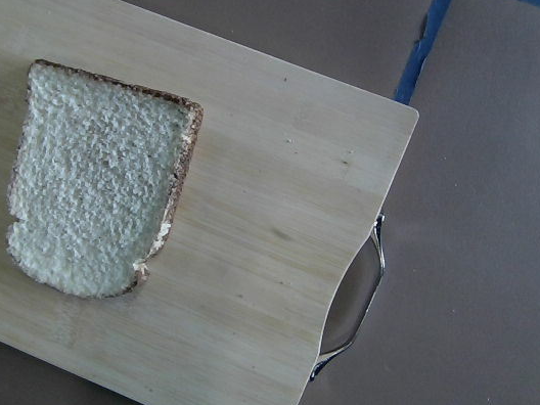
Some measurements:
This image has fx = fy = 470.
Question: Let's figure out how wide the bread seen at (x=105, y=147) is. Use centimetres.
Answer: approx. 11.0 cm

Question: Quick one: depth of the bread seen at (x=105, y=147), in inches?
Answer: approx. 12.1 in

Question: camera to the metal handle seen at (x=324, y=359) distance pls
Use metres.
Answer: approx. 0.315 m

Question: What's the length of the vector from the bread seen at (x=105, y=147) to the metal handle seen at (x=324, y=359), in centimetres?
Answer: approx. 20.1 cm

